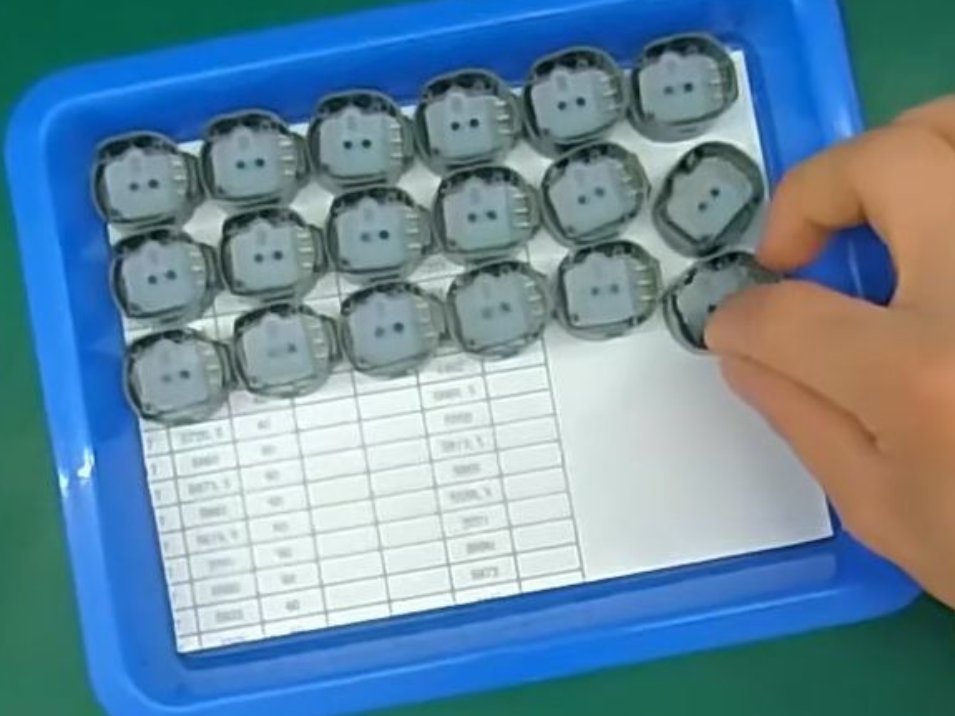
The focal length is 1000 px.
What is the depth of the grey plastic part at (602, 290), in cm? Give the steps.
Edges: (556, 290), (660, 290)
Actual size ≈ 2.8 cm
Size in pixels = 660 − 556 = 104 px
Distance = focal length × actual size ÷ size in pixels = 1000 × 2.8 ÷ 104 = 26.9 cm
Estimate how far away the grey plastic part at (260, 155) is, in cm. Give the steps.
Edges: (199, 160), (307, 160)
Actual size ≈ 2.9 cm
Size in pixels = 307 − 199 = 108 px
Distance = focal length × actual size ÷ size in pixels = 1000 × 2.9 ÷ 108 = 26.9 cm
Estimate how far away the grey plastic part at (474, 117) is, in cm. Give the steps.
Edges: (415, 123), (521, 123)
Actual size ≈ 2.9 cm
Size in pixels = 521 − 415 = 106 px
Distance = focal length × actual size ÷ size in pixels = 1000 × 2.9 ÷ 106 = 27.4 cm
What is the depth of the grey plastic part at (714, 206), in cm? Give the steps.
Edges: (708, 142), (708, 255)
Actual size ≈ 3.1 cm
Size in pixels = 255 − 142 = 113 px
Distance = focal length × actual size ÷ size in pixels = 1000 × 3.1 ÷ 113 = 27.4 cm
